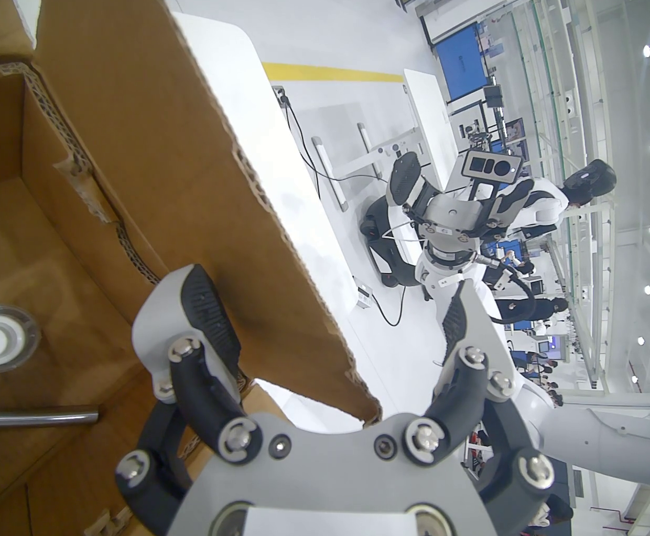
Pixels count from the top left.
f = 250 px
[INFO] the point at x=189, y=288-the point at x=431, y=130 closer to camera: the point at x=189, y=288
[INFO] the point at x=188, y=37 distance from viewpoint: 0.35 m
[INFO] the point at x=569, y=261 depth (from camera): 4.90 m
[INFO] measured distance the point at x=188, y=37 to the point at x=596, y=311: 7.74 m
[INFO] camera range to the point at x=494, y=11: 4.14 m
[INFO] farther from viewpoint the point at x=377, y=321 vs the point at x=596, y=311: the point at x=596, y=311
